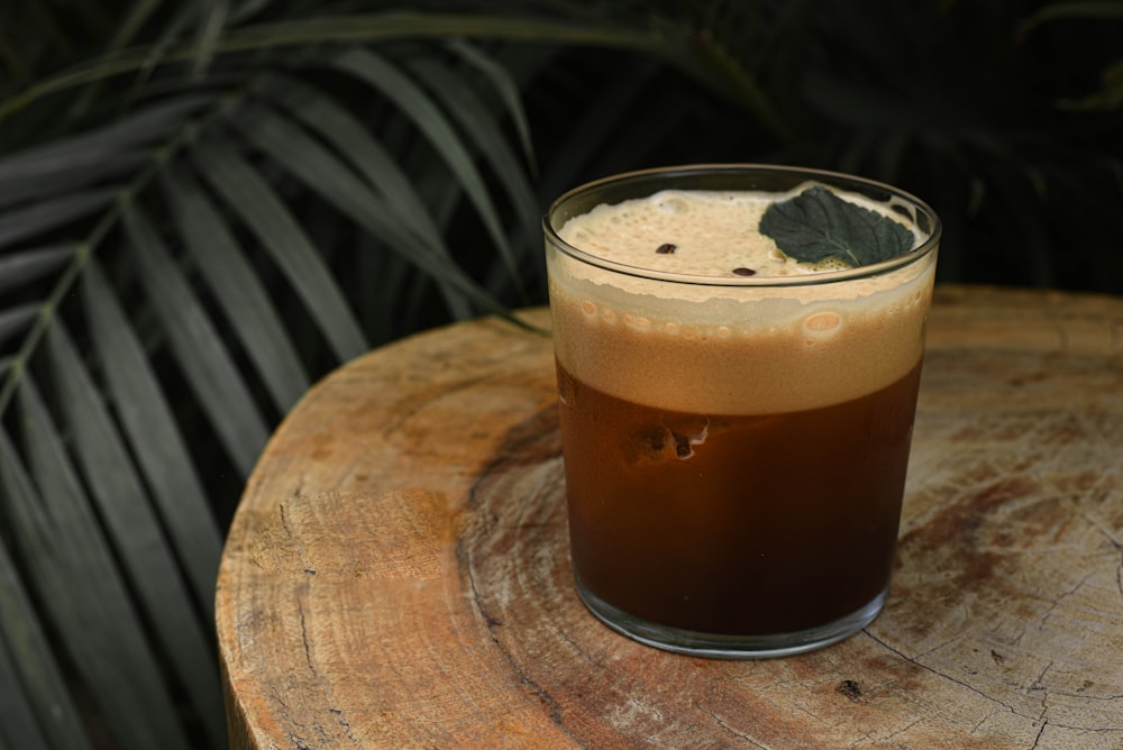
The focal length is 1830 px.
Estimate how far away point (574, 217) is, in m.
0.428
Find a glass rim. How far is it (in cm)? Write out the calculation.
Pixel: (745, 281)
Opposite edges: (542, 223), (940, 230)
Span in the image = sqrt((940 - 542)**2 + (230 - 223)**2) = 398 px
Physical span ~ 8.3 cm
Distance from the camera = focal length * physical span / span in the image = 1830 * 8.3 / 398 = 38.2 cm
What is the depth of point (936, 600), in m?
0.421
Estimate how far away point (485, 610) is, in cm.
41.3
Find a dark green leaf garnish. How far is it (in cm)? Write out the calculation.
Pixel: (833, 230)
Opposite edges: (761, 218), (914, 243)
Span in the image = sqrt((914 - 761)**2 + (243 - 218)**2) = 155 px
Physical span ~ 3.4 cm
Distance from the camera = focal length * physical span / span in the image = 1830 * 3.4 / 155 = 40.1 cm
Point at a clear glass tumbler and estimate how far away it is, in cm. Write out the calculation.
Pixel: (732, 418)
Opposite edges: (726, 165), (742, 657)
Span in the image = sqrt((742 - 726)**2 + (657 - 165)**2) = 492 px
Physical span ~ 10.5 cm
Distance from the camera = focal length * physical span / span in the image = 1830 * 10.5 / 492 = 39.1 cm
